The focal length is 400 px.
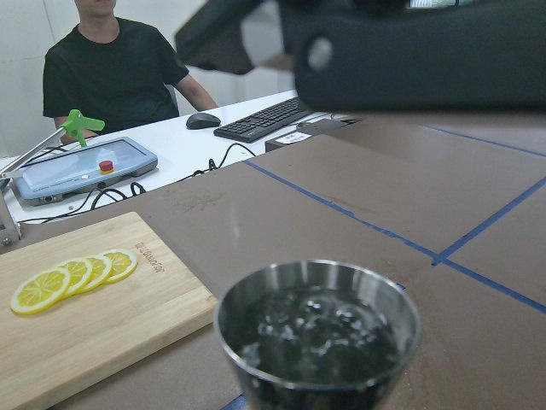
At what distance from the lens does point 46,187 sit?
844mm

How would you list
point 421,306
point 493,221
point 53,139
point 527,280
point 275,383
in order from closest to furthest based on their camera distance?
point 275,383 → point 421,306 → point 527,280 → point 493,221 → point 53,139

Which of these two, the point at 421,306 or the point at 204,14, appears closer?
the point at 204,14

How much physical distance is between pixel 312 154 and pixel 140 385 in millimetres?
523

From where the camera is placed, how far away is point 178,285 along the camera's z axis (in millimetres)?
404

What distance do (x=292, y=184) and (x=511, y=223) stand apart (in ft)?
1.021

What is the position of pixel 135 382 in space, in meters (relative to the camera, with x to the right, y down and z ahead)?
(-0.114, 0.144, 0.327)

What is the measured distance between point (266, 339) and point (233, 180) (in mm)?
548

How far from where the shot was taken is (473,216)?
1.744 feet

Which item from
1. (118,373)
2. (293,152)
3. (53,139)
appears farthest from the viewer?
(53,139)

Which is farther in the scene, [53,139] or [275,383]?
[53,139]

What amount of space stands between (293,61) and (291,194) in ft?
1.757

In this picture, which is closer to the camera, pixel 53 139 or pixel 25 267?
pixel 25 267

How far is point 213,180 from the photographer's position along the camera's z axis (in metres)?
0.664

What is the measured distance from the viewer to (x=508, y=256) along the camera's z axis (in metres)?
0.453

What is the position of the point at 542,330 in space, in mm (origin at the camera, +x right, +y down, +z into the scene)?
(243, 111, 356)

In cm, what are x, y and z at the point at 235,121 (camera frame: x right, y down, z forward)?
(-11.7, -26.6, 123.4)

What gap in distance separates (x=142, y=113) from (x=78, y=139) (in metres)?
0.529

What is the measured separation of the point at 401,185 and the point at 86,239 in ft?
1.490

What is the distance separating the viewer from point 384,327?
12.6 centimetres

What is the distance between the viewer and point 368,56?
0.209 feet

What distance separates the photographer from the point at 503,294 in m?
0.399

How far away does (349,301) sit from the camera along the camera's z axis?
0.138m
